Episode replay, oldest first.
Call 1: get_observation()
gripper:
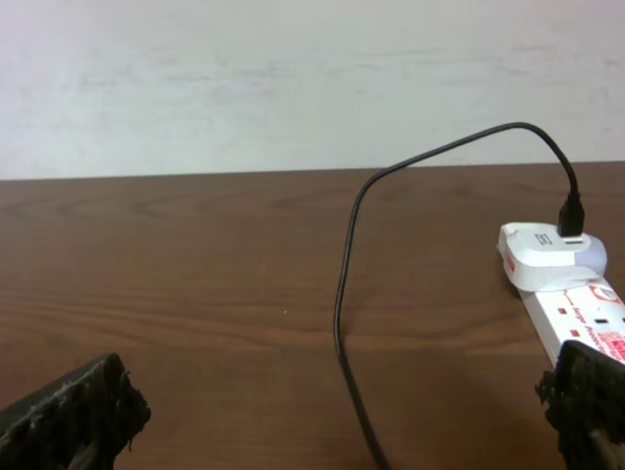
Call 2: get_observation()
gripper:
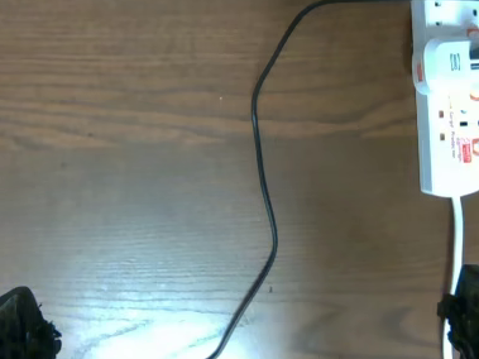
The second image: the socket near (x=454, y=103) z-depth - 398 millimeters
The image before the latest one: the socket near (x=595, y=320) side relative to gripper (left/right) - right
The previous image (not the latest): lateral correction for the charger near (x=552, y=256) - right
